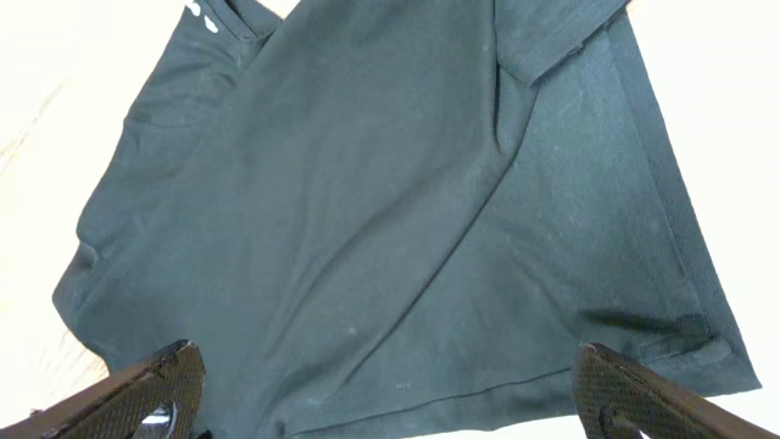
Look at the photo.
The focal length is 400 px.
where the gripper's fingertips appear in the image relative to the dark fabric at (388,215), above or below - below
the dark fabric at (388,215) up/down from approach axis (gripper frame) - 5.9 centimetres down
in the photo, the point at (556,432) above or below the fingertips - below
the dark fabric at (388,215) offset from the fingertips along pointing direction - 21.9 centimetres
